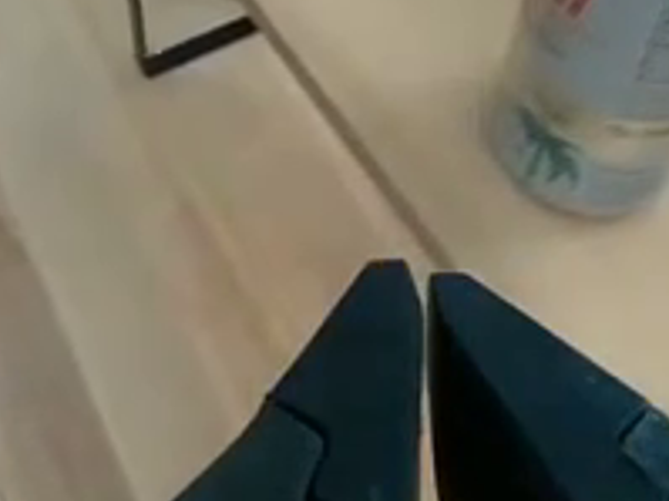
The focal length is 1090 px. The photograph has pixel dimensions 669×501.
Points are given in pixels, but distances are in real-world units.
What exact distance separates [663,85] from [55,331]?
0.902 feet

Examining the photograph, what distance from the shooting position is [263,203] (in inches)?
18.84

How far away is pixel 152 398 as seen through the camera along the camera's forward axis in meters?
0.43

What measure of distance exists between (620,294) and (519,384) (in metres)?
0.23

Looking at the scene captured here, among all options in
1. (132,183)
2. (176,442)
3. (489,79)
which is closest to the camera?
(489,79)

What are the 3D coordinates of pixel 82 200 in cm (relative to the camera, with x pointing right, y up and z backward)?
(-10.9, 2.3, -47.5)

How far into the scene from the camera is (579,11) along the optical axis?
9.92 inches

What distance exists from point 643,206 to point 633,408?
242 millimetres

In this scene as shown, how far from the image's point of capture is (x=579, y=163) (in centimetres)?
29.0

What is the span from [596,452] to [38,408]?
0.38m

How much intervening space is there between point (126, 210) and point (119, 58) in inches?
3.37

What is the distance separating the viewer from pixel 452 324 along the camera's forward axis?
90 mm

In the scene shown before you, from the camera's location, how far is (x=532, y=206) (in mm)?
309

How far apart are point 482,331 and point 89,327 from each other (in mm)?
373

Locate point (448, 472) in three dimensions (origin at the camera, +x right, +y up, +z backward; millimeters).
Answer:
(10, -18, -94)

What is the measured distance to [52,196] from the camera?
1.558 feet

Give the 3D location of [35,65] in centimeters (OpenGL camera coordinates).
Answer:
(-14.1, 8.8, -51.1)

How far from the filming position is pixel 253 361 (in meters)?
0.44

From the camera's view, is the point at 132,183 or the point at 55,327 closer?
the point at 55,327

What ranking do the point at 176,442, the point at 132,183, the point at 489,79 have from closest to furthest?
the point at 489,79 < the point at 176,442 < the point at 132,183

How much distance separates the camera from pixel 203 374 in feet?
1.44
